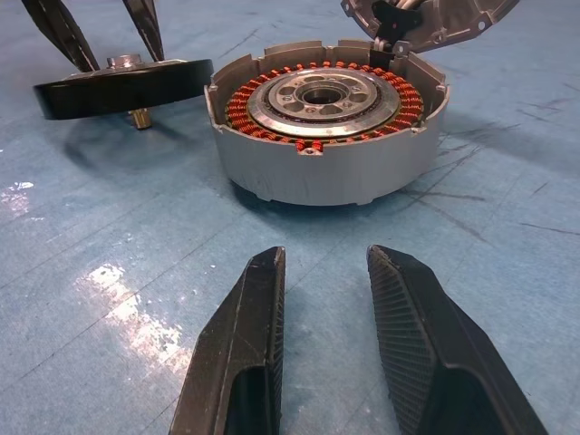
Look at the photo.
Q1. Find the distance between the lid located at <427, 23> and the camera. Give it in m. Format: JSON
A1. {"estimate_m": 0.148}

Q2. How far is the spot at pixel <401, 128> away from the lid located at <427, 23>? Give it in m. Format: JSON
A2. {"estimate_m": 0.056}

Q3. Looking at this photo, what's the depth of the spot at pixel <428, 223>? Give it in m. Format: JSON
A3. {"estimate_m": 0.131}

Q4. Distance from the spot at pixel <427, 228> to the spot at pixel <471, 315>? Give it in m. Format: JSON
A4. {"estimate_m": 0.036}

